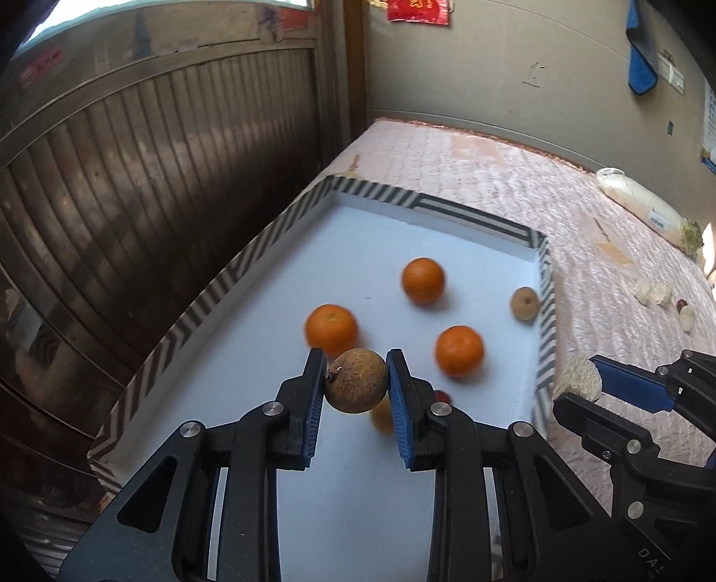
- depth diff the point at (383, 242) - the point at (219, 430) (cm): 17.4
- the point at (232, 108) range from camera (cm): 28.9
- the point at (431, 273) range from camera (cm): 17.9
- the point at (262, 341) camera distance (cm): 18.1
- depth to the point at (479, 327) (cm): 18.3
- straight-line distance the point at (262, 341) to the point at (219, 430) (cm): 11.4
